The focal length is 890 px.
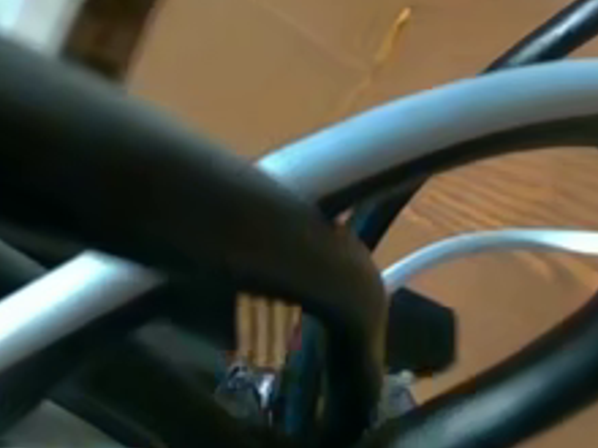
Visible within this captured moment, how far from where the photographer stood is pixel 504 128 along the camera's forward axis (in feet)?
0.255

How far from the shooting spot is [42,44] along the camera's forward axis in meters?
0.154

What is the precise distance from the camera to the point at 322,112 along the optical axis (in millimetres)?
951

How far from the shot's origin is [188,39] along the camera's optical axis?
35.16 inches

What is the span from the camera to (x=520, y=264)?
57.5cm

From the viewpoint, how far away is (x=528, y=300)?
0.549m

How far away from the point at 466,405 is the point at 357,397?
0.041ft

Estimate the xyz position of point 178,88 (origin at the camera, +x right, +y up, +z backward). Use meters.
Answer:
(-0.124, 0.141, -0.899)

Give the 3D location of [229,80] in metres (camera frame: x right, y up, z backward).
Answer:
(-0.072, 0.152, -0.913)

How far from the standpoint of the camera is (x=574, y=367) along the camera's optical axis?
0.074 m

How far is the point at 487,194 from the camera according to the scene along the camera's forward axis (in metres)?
0.646

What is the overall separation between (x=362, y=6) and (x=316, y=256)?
0.903 meters

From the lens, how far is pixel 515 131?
0.258ft

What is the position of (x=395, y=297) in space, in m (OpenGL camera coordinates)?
(0.024, -0.018, -0.227)
